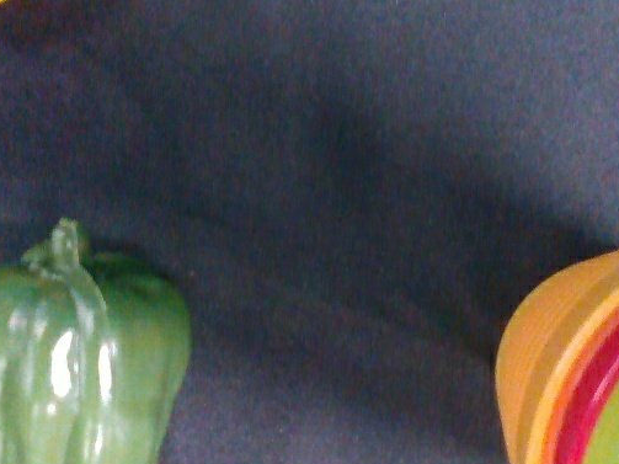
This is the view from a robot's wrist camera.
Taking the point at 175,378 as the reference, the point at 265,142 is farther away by 2.6 cm.
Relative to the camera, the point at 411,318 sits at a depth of 18.4 cm.
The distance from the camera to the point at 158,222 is 18.8 cm.
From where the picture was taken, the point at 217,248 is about 18.7 cm away.
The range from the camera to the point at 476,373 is 18.3 cm.
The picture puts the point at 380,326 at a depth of 18.5 cm.
